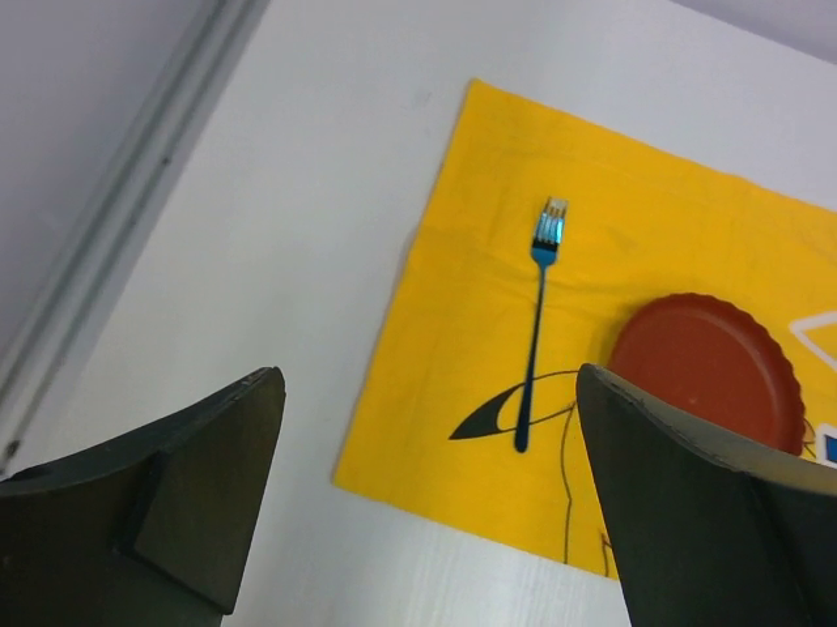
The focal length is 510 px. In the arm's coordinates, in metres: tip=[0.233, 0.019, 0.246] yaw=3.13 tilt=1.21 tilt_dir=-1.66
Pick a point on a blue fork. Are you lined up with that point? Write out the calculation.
Blue fork: pixel (551, 222)
Where the gripper would land if it went straight down: (365, 444)
Error right in the picture ≈ 0.151 m
Error up in the picture ≈ 0.188 m
Picture right, in the arm's axes = (cos(yaw), sin(yaw)) = (cos(3.13), sin(3.13)) = (-1.000, 0.012)
Picture up, in the arm's axes = (-sin(yaw), cos(yaw)) = (-0.012, -1.000)
Move = error right × picture right + error up × picture up = 0.151 × (-1.000, 0.012) + 0.188 × (-0.012, -1.000) = (-0.153, -0.186) m
New position = tip + move = (0.233, 0.019) + (-0.153, -0.186) = (0.080, -0.167) m
Length of the move = √((-0.153)² + (-0.186)²) = 0.241 m
Lined up (within 0.02 m)? 0.241 ≥ 0.02, so no
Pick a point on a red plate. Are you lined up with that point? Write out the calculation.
Red plate: pixel (689, 349)
Where the gripper would land if it went straight down: (365, 444)
Error right in the picture ≈ 0.271 m
Error up in the picture ≈ 0.082 m
Picture right, in the arm's axes = (cos(yaw), sin(yaw)) = (cos(3.13), sin(3.13)) = (-1.000, 0.012)
Picture up, in the arm's axes = (-sin(yaw), cos(yaw)) = (-0.012, -1.000)
Move = error right × picture right + error up × picture up = 0.271 × (-1.000, 0.012) + 0.082 × (-0.012, -1.000) = (-0.272, -0.079) m
New position = tip + move = (0.233, 0.019) + (-0.272, -0.079) = (-0.039, -0.060) m
Length of the move = √((-0.272)² + (-0.079)²) = 0.283 m
Lined up (within 0.02 m)? 0.283 ≥ 0.02, so no
